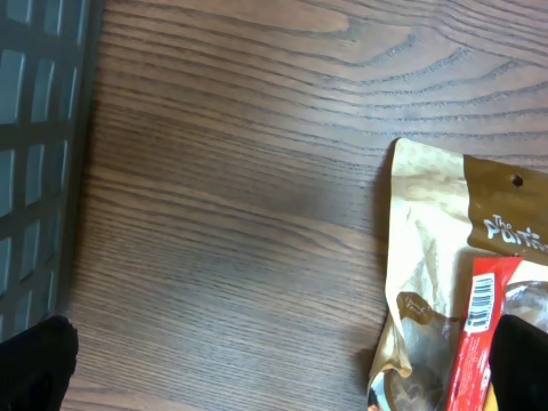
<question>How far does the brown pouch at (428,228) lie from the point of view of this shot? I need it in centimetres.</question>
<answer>21.0 cm or so.</answer>
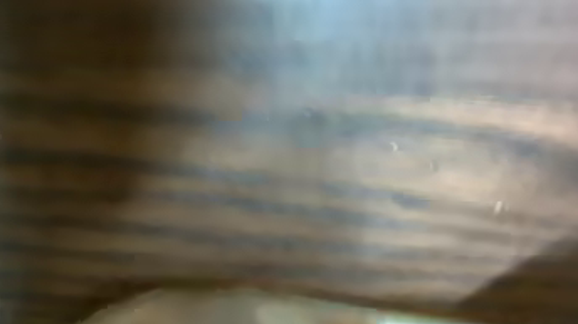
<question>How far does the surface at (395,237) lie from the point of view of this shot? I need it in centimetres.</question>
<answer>10.9 cm or so.</answer>
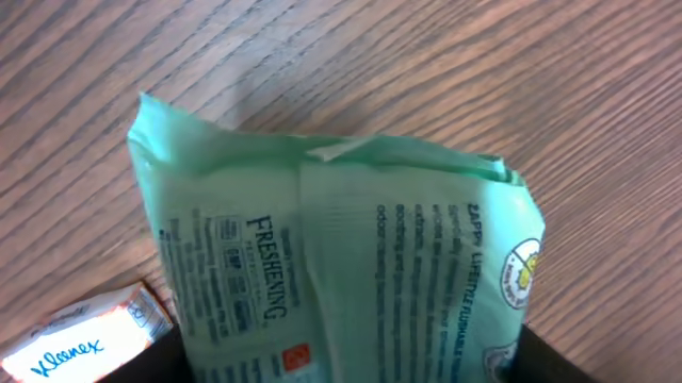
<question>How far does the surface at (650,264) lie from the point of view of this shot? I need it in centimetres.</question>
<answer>21.2 cm or so.</answer>
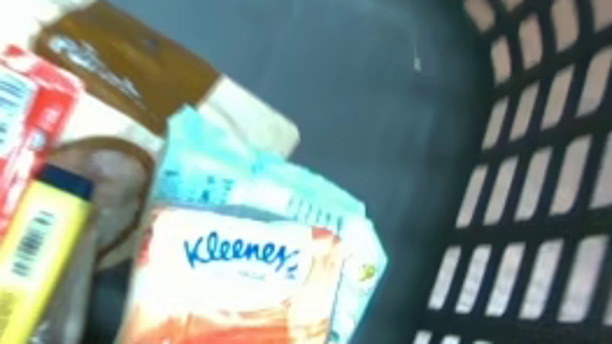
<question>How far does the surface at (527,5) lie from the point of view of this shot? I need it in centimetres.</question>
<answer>31.3 cm or so.</answer>
